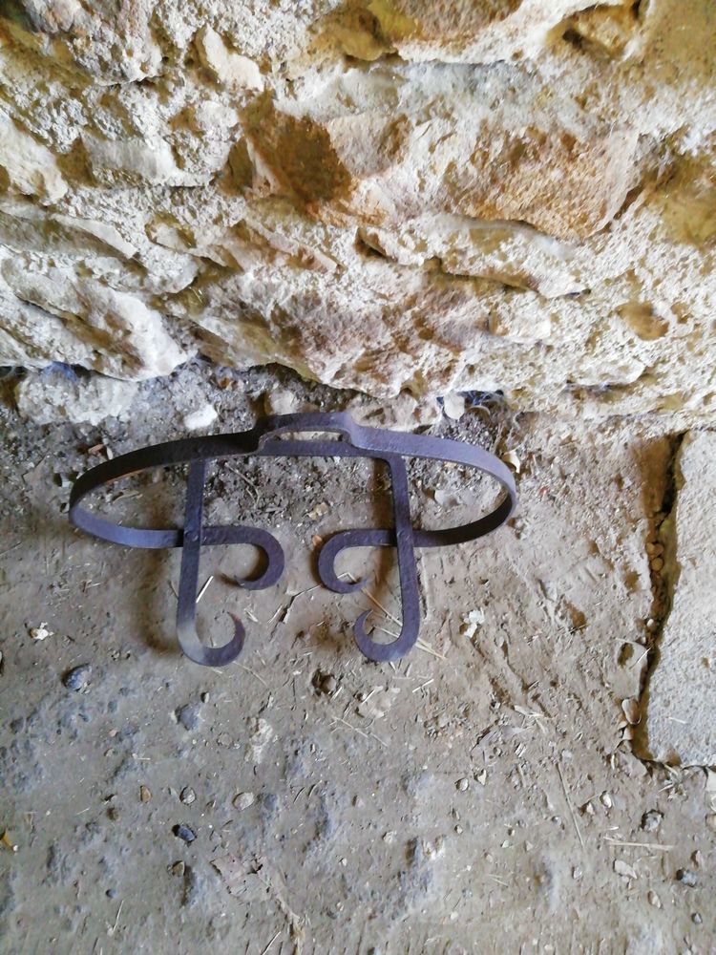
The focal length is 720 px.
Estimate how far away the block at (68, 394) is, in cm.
104.3
